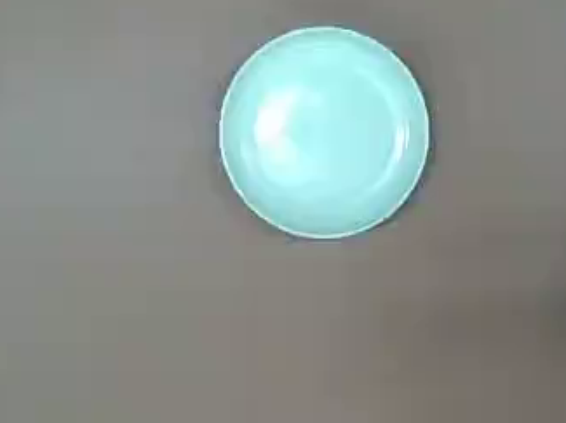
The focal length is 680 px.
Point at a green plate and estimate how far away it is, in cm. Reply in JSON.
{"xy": [324, 131], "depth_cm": 65.3}
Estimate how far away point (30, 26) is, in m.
0.648
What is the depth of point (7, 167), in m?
0.663
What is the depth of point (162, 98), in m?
0.659
